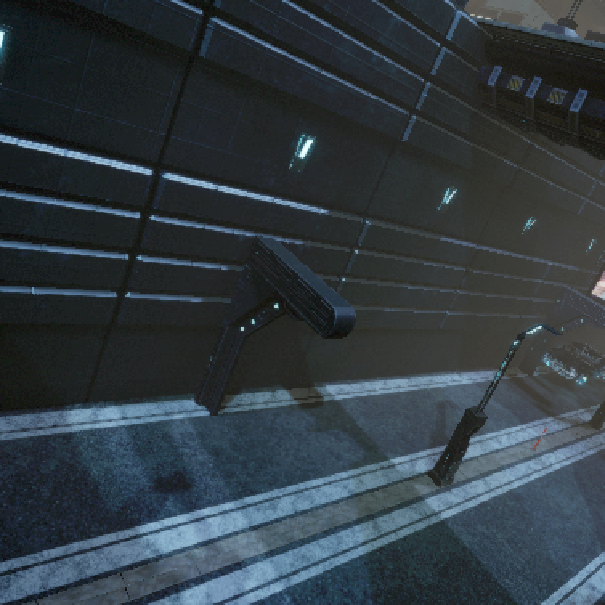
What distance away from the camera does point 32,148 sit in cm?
943

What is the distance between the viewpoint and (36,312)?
436 inches

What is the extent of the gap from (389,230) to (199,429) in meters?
7.55

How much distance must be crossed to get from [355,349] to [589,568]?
9.28m

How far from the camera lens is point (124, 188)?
34.7ft

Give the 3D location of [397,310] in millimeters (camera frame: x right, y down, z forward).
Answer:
(3366, 229, 17468)

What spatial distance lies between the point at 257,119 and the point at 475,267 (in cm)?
1123

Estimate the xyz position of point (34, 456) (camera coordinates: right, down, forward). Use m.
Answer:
(-5.20, 3.00, 11.37)

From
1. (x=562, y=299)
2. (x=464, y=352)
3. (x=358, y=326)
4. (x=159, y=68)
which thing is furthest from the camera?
(x=562, y=299)

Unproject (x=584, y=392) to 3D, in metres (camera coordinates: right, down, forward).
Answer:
(15.31, 4.82, 26.12)

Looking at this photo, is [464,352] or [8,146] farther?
[464,352]

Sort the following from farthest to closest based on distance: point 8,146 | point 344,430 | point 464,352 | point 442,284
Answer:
point 464,352 → point 442,284 → point 344,430 → point 8,146

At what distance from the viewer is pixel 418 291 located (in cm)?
1752

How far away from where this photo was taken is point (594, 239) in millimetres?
23455

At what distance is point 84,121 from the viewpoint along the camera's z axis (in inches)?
385

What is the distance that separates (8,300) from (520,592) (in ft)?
42.3

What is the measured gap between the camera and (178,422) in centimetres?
1362

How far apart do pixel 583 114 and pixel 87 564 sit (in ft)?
45.5

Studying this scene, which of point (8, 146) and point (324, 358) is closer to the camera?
point (8, 146)

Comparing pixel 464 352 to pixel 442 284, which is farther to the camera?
pixel 464 352

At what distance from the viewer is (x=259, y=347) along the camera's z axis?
1517 centimetres

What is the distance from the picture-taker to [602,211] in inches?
868

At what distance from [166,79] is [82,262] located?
13.0 ft
